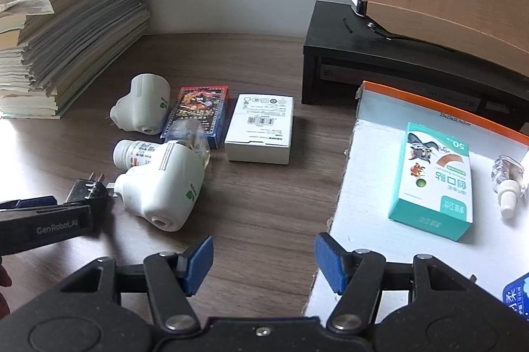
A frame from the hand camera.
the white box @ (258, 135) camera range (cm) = 26
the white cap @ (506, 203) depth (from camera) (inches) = 8
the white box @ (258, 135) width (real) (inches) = 2
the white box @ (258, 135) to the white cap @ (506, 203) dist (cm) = 25
